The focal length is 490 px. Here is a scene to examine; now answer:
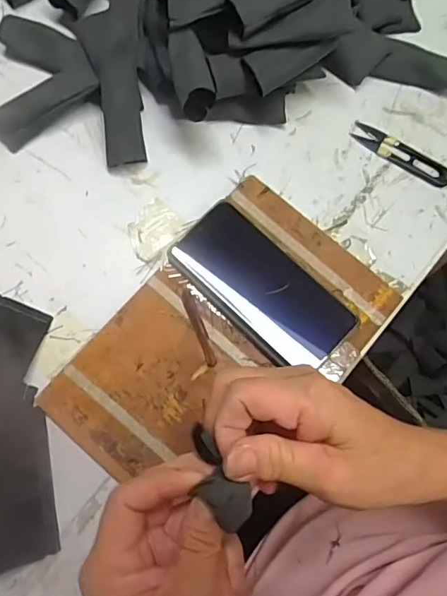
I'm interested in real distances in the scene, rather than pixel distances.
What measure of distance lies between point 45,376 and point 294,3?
0.37m

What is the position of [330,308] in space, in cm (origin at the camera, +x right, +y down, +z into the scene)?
(9.1, 1.0, 41.4)

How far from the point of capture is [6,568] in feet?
1.24

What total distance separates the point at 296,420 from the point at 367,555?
16.7 centimetres

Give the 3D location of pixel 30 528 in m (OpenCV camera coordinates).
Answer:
(-0.153, 0.183, 0.387)

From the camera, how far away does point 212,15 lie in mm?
418

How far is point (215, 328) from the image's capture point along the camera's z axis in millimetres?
415

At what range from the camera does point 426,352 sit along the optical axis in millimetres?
889

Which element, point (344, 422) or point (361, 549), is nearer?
point (344, 422)

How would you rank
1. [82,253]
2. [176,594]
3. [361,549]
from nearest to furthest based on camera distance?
[176,594], [361,549], [82,253]

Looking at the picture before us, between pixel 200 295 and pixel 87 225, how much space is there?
0.12m

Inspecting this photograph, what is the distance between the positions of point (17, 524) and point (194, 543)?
0.23 m

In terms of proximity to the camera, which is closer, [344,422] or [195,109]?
[344,422]

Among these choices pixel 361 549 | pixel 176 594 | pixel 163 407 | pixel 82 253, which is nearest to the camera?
pixel 176 594

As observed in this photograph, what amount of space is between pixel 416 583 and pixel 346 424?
0.410 feet

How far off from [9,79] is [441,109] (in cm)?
42.0

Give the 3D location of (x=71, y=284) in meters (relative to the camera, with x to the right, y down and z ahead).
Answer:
(-0.134, -0.011, 0.433)

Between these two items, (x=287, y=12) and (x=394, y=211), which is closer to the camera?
(x=287, y=12)

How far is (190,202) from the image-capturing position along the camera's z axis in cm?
45.3

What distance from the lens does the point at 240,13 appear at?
40.1 centimetres

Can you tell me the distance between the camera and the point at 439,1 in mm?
501

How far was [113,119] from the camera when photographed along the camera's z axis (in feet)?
1.45

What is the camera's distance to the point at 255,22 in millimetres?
402
